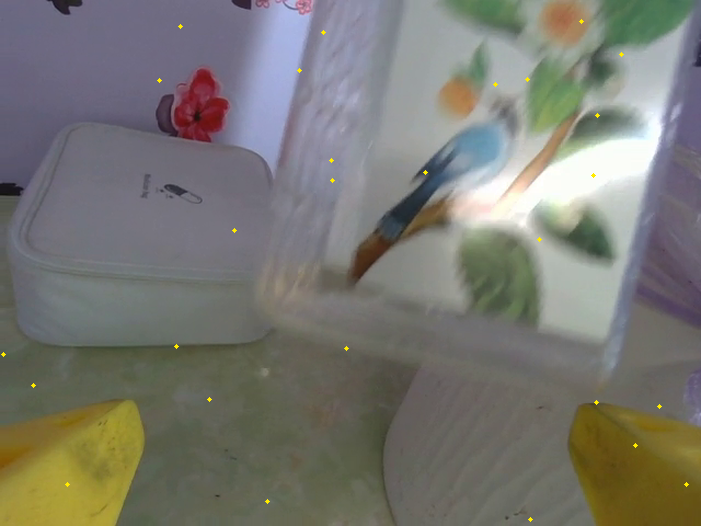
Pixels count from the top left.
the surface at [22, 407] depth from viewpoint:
12.2 inches
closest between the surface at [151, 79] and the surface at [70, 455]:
The surface at [70, 455]
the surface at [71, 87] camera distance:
18.3 inches
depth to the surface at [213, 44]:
19.9 inches
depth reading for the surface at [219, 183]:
18.6 inches
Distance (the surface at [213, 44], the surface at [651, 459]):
22.3 inches
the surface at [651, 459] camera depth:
2.7 inches
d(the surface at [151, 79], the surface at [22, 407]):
14.6 inches
